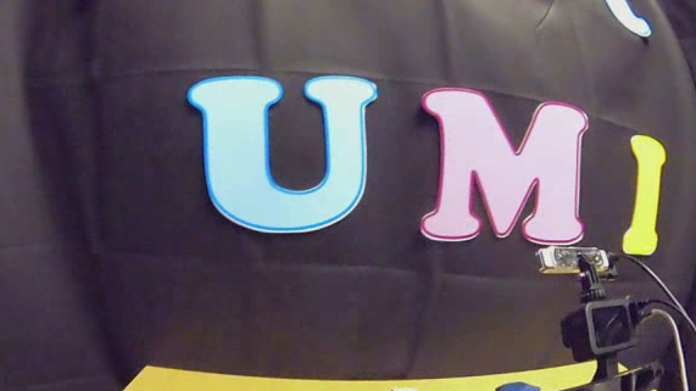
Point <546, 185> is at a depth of 687 millimetres.
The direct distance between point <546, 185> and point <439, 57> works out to 322 millimetres.
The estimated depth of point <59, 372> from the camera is 593 millimetres.
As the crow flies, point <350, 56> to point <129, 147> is 443 millimetres.
